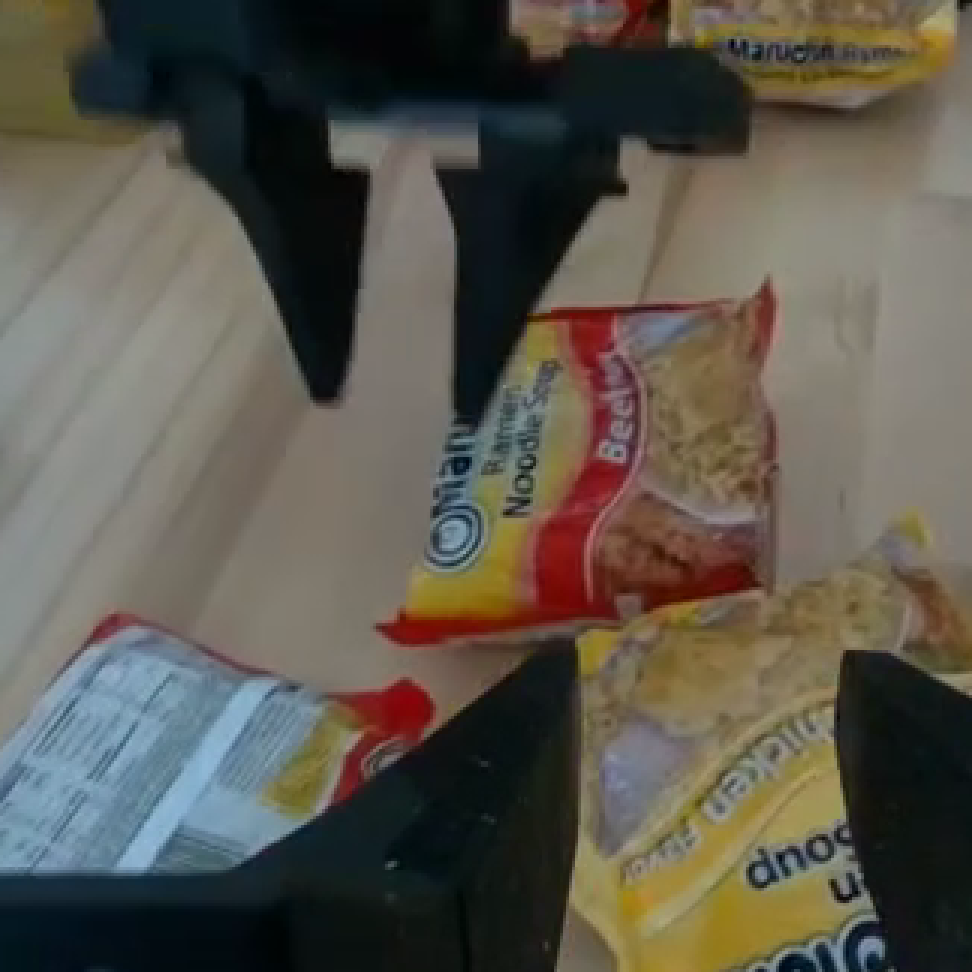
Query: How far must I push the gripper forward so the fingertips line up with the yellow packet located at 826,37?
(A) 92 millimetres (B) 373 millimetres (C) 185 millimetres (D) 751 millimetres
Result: (B)
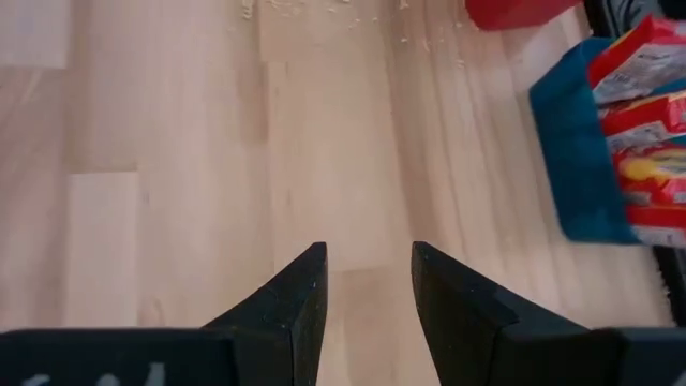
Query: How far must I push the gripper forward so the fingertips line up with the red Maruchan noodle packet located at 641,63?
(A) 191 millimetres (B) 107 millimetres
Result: (A)
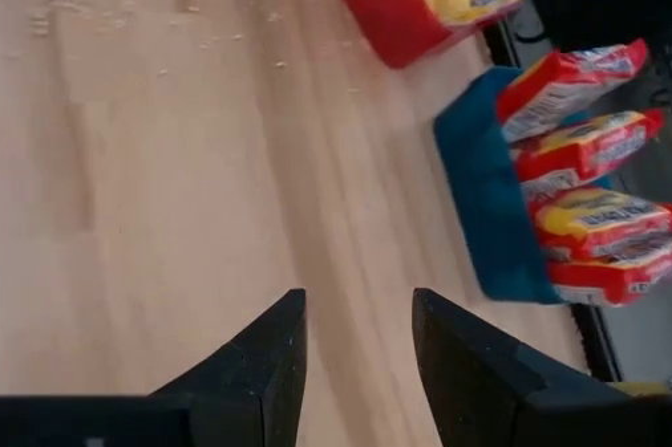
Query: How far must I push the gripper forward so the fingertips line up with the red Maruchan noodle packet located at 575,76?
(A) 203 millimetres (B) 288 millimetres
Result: (A)
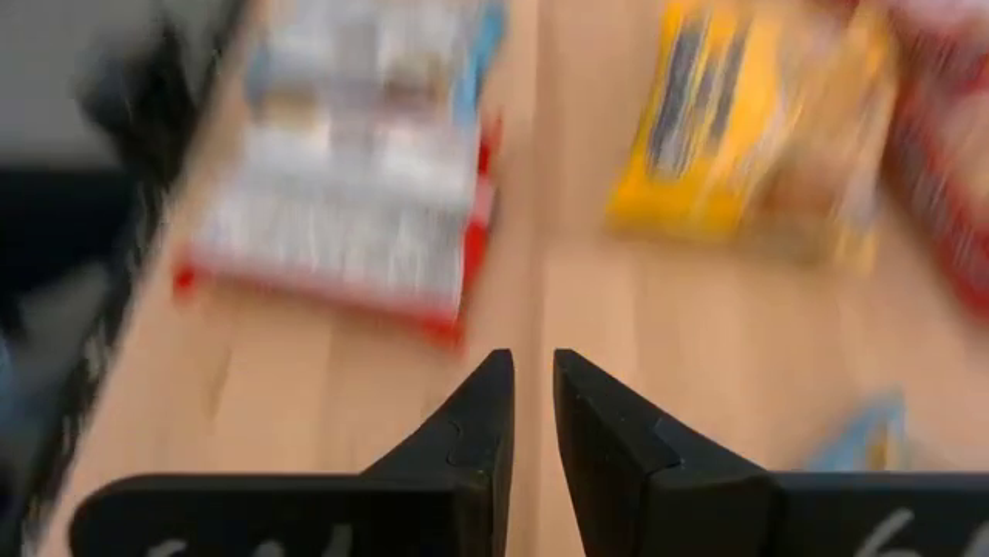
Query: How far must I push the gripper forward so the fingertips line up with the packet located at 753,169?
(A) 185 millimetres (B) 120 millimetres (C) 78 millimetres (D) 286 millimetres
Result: (B)
